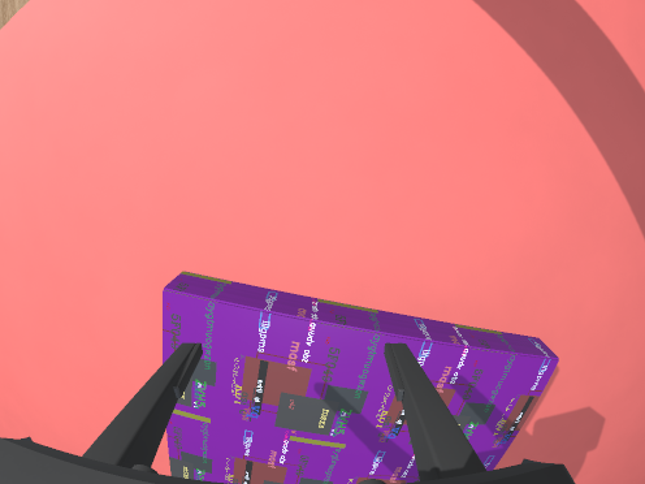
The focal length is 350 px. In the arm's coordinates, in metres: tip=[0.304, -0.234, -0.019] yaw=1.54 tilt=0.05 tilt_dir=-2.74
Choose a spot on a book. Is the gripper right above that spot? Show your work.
Book: at (329, 387)
Where the gripper would land: (304, 275)
Offset right in the picture ≈ 0.014 m
Offset up in the picture ≈ -0.054 m
Picture right, in the arm's axes = (cos(yaw), sin(yaw)) = (cos(1.54), sin(1.54)) = (0.031, 1.000)
Picture up, in the arm's axes = (-sin(yaw), cos(yaw)) = (-1.000, 0.031)
Move = offset right · picture right + offset up · picture up = 0.014 · (0.031, 1.000) + (-0.054) · (-1.000, 0.031) = (0.054, 0.012) m
Target = tip + move = (0.304, -0.234) + (0.054, 0.012) = (0.358, -0.222) m
Length of the move = √(0.054² + 0.012²) = 0.055 m
Lined up (within 0.02 m)? 0.055 ≥ 0.02, so no
